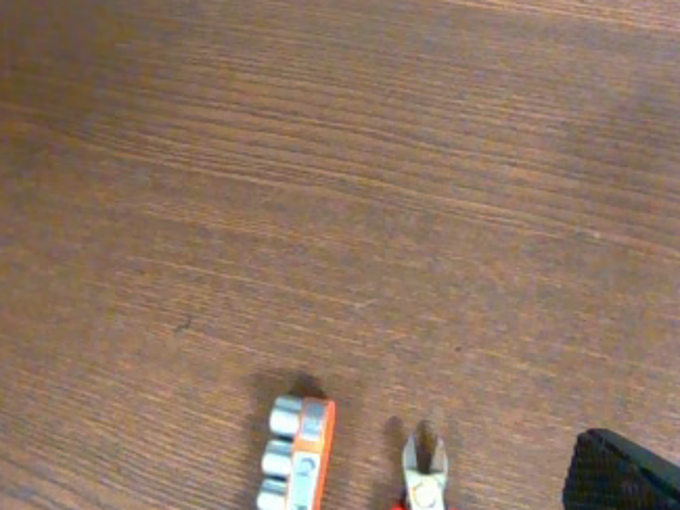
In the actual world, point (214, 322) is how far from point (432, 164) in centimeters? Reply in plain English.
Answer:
distance from point (214, 322) to point (432, 164) is roughly 11.7 centimeters
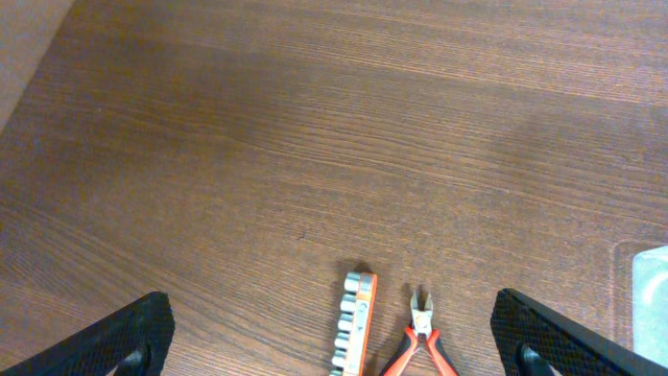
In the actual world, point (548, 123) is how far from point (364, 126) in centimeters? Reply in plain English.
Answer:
distance from point (548, 123) to point (364, 126) is roughly 15.9 centimeters
